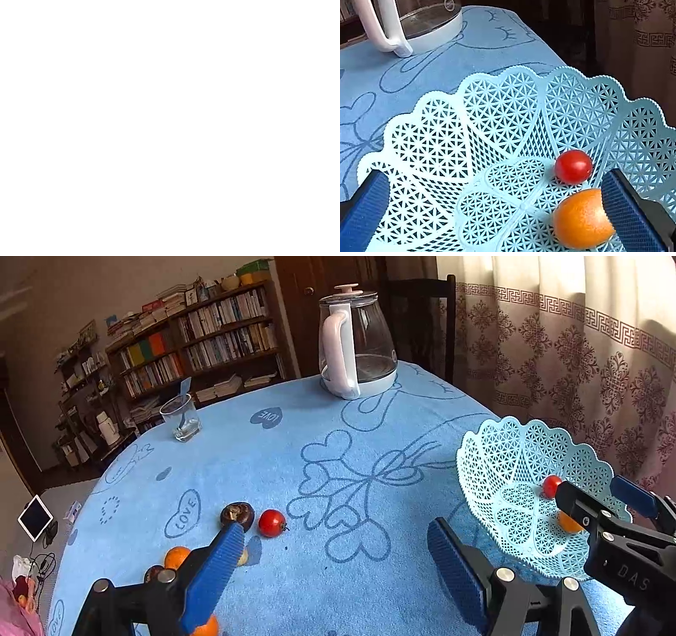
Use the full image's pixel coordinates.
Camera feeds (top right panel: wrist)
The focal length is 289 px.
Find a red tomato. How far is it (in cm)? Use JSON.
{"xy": [574, 166], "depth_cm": 19.6}
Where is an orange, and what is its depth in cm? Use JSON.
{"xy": [583, 219], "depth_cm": 14.9}
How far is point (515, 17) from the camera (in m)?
0.557
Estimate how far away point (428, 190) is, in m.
0.210
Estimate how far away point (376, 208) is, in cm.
10.0
